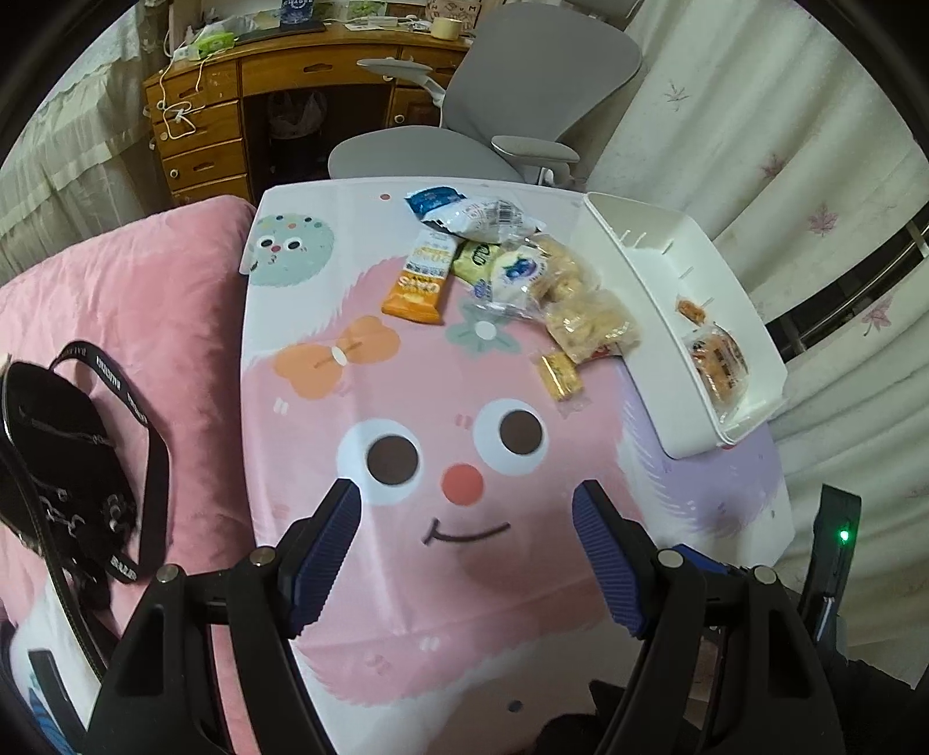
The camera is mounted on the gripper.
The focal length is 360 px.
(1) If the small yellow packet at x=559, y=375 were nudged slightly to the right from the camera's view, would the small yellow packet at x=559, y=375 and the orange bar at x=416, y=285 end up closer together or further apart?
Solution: further apart
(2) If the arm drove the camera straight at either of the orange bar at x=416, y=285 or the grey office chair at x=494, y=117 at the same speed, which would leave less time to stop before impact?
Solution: the orange bar
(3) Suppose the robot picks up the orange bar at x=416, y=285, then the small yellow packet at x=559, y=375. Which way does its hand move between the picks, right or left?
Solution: right
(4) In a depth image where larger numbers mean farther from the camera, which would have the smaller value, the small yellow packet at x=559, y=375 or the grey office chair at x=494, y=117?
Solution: the small yellow packet
